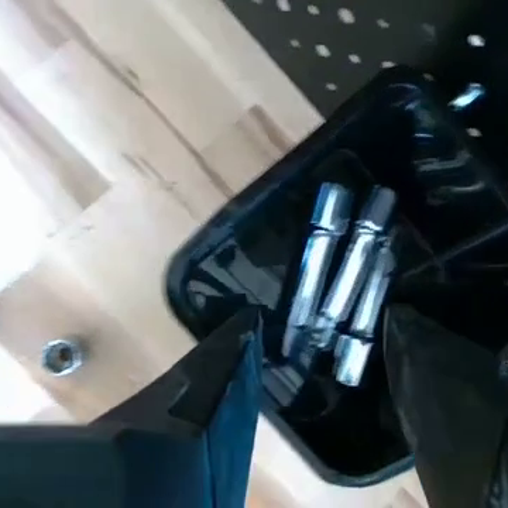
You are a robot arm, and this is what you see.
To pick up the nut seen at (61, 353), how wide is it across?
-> 1.7 cm
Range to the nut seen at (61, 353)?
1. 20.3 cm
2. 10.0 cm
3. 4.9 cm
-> 1
